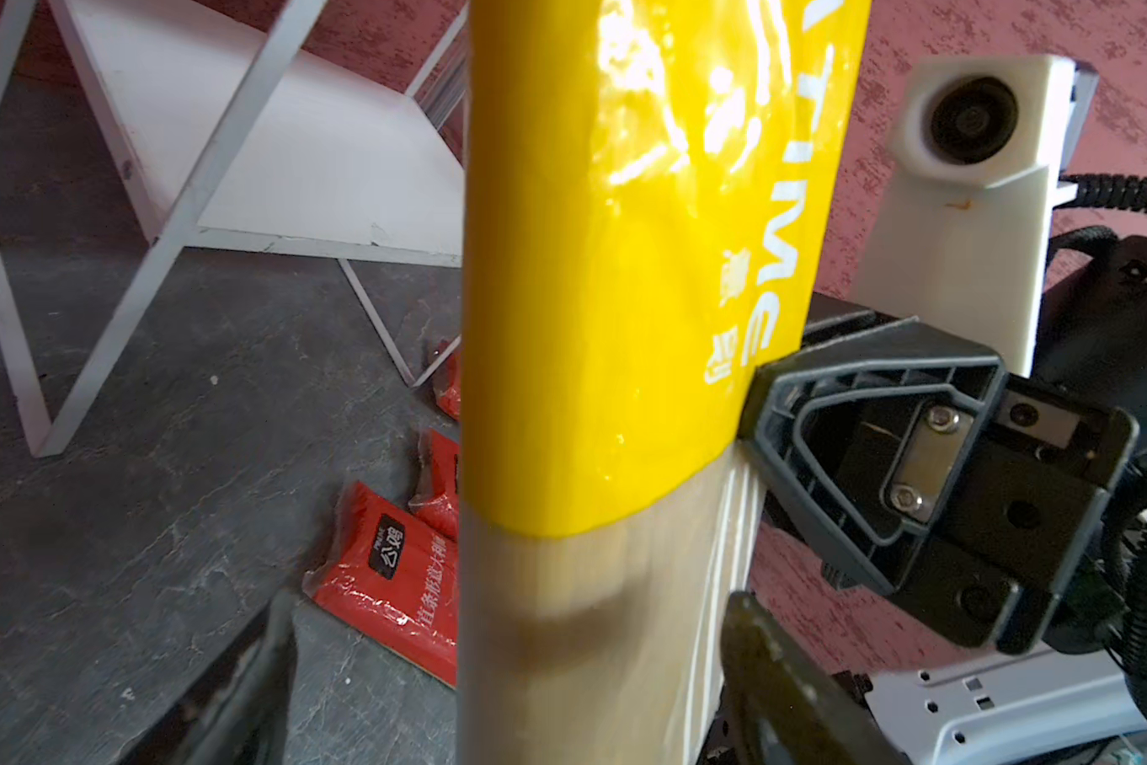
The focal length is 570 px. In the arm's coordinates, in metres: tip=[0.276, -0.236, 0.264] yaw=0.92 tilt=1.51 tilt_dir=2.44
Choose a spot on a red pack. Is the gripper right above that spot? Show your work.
Red pack: at (388, 585)
Going straight down, the gripper lands at: (504, 631)
Offset right in the image ≈ 0.091 m (as if seen from straight overhead; perspective puts the point's pixel left of the landing spot)
Offset up in the image ≈ 0.165 m
Image right, in the arm's axes = (cos(yaw), sin(yaw)) = (cos(0.92), sin(0.92)) = (0.606, 0.796)
Image up, in the arm's axes = (-sin(yaw), cos(yaw)) = (-0.796, 0.606)
Move = offset right × image right + offset up × image up = 0.091 × (0.606, 0.796) + 0.165 × (-0.796, 0.606) = (-0.076, 0.172) m
Target = tip + move = (0.276, -0.236) + (-0.076, 0.172) = (0.200, -0.064) m
Length of the move = √((-0.076)² + 0.172²) = 0.188 m
Lined up (within 0.02 m)? 0.188 ≥ 0.02, so no
